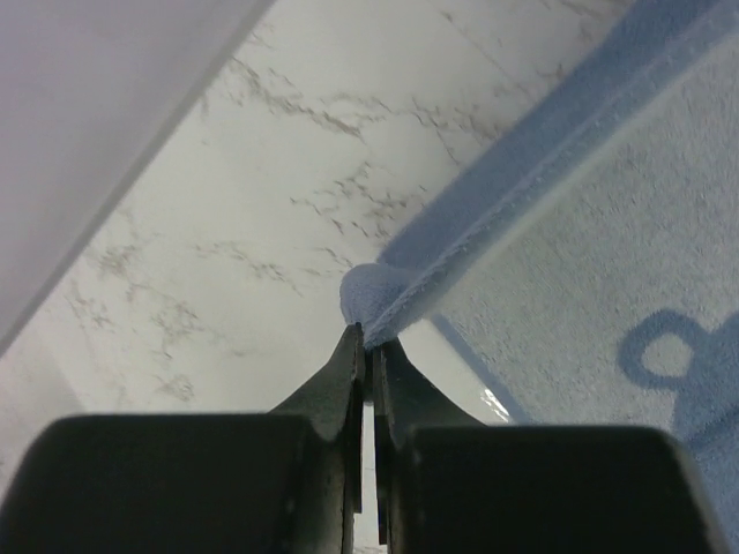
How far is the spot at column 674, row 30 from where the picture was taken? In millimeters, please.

Approximately 196 mm.

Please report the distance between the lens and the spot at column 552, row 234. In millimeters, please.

Approximately 219 mm.

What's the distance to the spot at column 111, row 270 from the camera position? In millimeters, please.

Approximately 324 mm.

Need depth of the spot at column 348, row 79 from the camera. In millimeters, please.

Approximately 254 mm.

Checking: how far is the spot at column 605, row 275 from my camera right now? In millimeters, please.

Approximately 211 mm.

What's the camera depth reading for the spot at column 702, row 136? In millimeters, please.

Approximately 196 mm.

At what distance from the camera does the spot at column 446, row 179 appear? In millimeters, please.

Approximately 236 mm.

